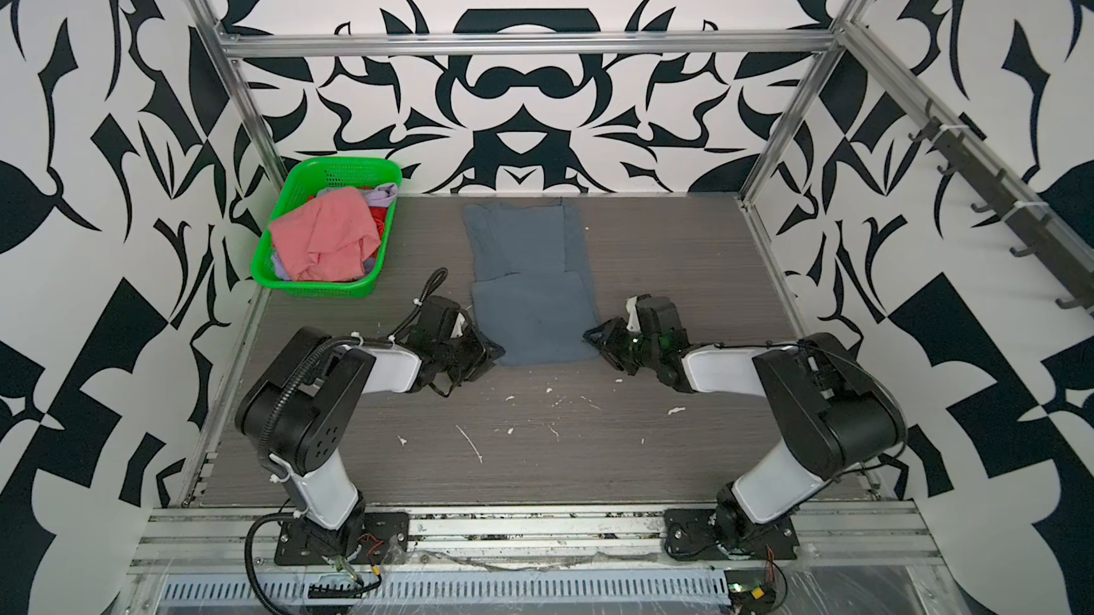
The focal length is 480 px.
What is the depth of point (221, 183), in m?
0.988
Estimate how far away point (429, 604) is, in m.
0.702
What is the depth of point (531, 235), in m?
1.149
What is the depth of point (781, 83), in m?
1.035
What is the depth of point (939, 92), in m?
0.745
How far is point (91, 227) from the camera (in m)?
0.669
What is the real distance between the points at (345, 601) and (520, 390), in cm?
42.2
